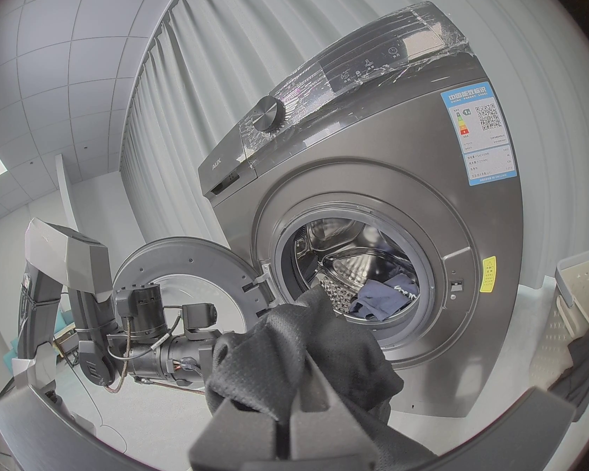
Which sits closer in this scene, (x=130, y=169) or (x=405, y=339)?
(x=405, y=339)

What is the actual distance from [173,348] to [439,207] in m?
0.359

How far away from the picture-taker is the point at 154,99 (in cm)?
129.8

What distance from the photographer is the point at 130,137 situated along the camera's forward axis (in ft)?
6.697

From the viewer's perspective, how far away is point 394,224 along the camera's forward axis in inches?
9.45

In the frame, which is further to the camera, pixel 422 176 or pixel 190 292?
pixel 190 292

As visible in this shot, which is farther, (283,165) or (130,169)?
(130,169)

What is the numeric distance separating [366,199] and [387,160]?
0.206 feet

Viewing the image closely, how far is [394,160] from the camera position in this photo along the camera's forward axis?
207mm

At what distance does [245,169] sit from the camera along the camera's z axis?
339 mm

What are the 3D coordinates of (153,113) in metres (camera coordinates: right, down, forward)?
(-1.447, -1.329, 1.386)

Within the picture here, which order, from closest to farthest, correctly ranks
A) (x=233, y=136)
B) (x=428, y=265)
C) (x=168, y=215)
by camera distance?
(x=428, y=265) < (x=233, y=136) < (x=168, y=215)

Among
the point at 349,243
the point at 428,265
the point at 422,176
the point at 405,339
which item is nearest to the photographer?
the point at 422,176

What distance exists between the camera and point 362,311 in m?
0.445

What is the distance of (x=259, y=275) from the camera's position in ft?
1.473

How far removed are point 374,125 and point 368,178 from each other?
0.071 meters

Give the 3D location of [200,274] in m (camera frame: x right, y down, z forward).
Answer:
(-0.215, 0.089, 0.380)

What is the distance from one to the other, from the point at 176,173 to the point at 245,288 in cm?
158.3

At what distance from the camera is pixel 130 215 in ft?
9.515

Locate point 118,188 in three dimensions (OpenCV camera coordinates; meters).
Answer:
(-3.646, -1.045, 2.752)

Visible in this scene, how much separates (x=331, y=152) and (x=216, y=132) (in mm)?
1100

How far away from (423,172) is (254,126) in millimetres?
273

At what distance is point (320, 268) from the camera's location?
733mm
